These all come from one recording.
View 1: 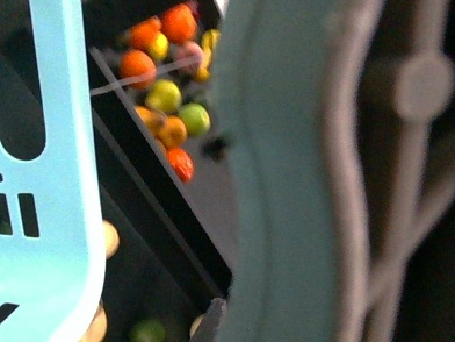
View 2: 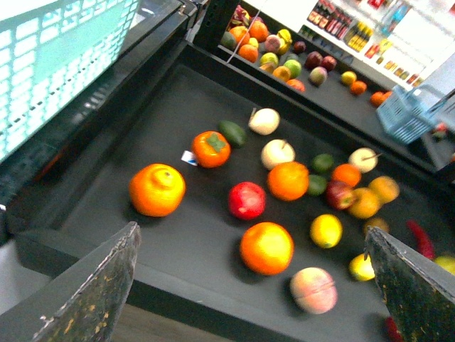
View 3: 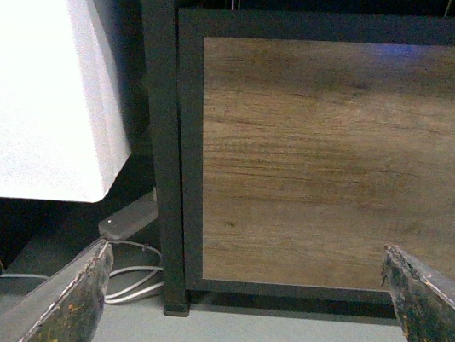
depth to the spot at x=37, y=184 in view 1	24 cm
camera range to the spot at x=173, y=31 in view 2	71 cm
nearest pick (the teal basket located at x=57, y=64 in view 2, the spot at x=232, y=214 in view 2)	the teal basket located at x=57, y=64 in view 2
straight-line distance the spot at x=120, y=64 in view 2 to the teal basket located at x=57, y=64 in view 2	22 cm
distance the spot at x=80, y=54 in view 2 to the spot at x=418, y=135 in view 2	154 cm
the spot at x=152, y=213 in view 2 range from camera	49 cm
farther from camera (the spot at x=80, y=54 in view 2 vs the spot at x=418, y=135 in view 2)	the spot at x=418, y=135 in view 2
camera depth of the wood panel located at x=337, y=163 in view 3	46 cm
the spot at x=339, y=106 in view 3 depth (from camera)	42 cm
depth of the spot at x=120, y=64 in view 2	51 cm
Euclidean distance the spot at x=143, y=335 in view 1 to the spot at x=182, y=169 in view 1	39 cm
